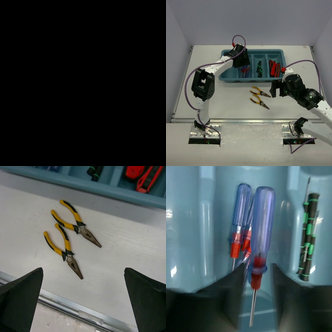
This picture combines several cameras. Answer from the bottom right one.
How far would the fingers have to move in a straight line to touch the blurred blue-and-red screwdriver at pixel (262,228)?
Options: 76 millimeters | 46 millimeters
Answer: 46 millimeters
